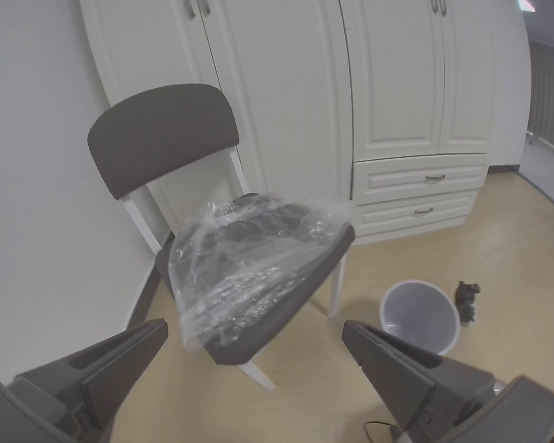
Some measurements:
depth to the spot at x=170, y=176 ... 0.659 metres.
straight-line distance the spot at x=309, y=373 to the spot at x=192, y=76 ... 1.002 metres.
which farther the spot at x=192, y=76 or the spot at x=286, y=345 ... The spot at x=286, y=345.
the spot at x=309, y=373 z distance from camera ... 0.527 metres.
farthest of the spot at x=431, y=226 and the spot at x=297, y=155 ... The spot at x=431, y=226.
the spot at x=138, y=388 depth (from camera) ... 0.476 metres.
